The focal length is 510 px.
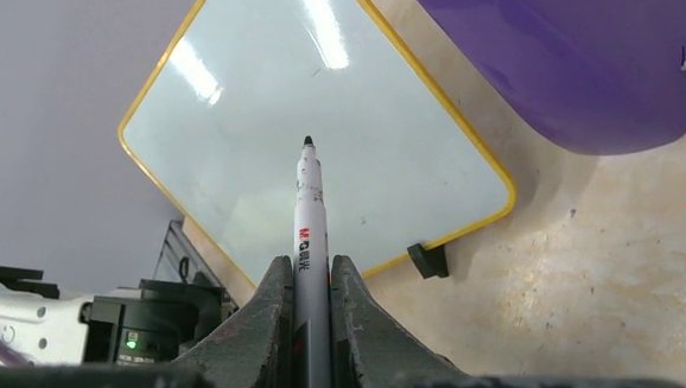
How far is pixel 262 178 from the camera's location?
486mm

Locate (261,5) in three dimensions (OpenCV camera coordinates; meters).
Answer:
(-0.061, -0.141, 0.382)

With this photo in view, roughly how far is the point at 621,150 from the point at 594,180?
30mm

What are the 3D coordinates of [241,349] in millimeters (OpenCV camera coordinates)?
(-16, 25, 82)

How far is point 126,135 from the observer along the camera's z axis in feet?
1.810

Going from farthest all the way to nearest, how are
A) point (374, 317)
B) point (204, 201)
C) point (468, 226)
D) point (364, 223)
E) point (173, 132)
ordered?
point (204, 201) → point (173, 132) → point (364, 223) → point (468, 226) → point (374, 317)

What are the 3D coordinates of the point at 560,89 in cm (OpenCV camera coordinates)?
(12.5, -6.0, 29.7)

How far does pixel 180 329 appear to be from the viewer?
1.011ft

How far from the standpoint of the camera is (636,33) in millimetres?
290

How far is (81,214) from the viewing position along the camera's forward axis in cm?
94.3

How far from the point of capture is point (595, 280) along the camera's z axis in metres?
0.352

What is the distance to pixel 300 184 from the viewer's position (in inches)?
6.53

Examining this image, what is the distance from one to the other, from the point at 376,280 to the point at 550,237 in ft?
0.635

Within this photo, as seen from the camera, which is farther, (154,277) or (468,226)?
(154,277)

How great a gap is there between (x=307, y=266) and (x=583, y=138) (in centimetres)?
27.7

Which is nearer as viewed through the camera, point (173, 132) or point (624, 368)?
point (624, 368)

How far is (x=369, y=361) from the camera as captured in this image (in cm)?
7.6

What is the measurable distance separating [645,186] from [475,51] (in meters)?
0.153

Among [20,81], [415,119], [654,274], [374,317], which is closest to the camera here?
[374,317]

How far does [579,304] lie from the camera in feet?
1.170

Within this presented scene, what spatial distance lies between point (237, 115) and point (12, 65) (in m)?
0.586

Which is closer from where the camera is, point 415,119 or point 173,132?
point 415,119

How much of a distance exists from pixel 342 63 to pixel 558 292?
22.8 centimetres
